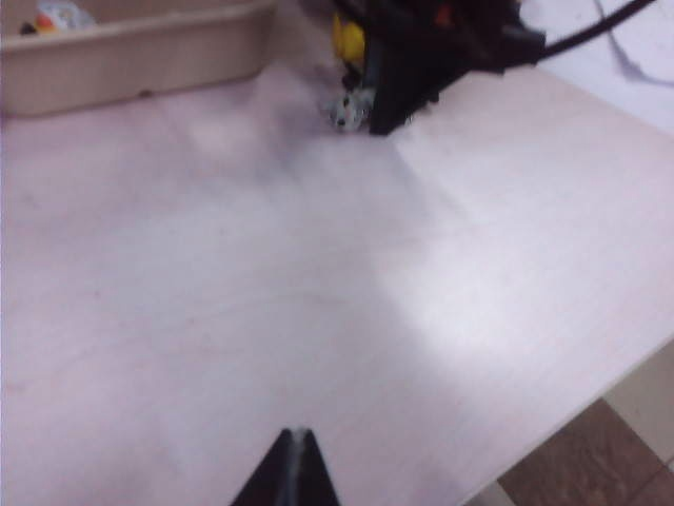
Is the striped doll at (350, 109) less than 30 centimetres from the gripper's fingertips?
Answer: Yes.
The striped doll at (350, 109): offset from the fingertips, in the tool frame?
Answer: 1.0 centimetres right; 2.5 centimetres up; 18.9 centimetres forward.
